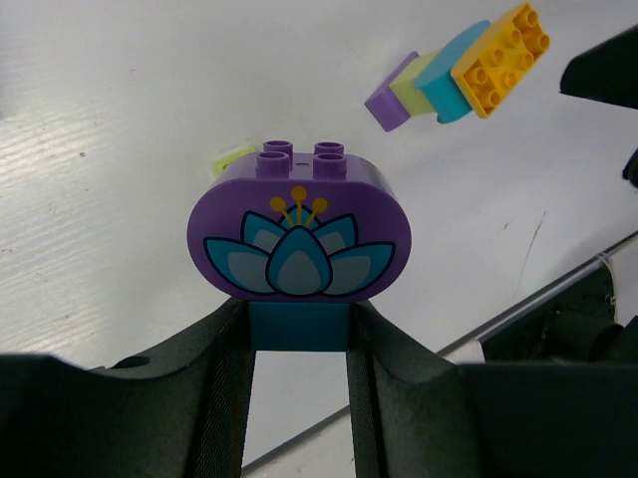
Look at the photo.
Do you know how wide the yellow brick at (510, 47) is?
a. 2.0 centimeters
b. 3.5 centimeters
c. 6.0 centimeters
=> b. 3.5 centimeters
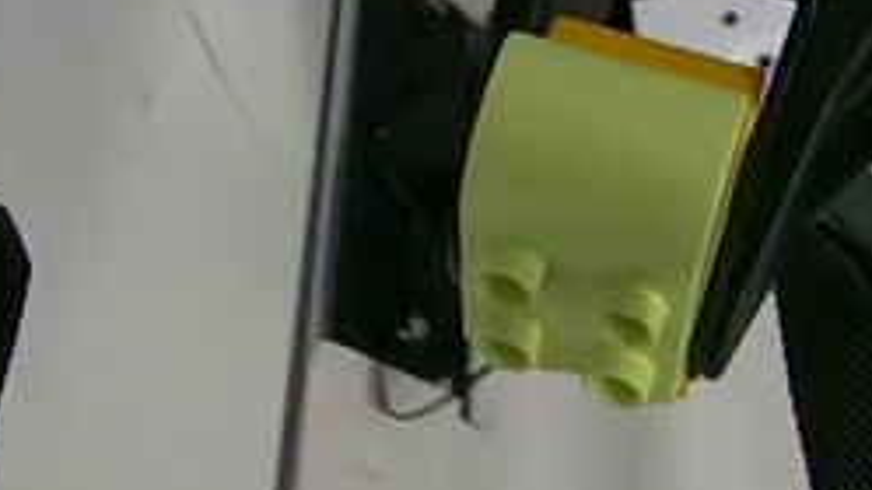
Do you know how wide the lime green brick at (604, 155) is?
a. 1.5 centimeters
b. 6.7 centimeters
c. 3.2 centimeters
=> c. 3.2 centimeters
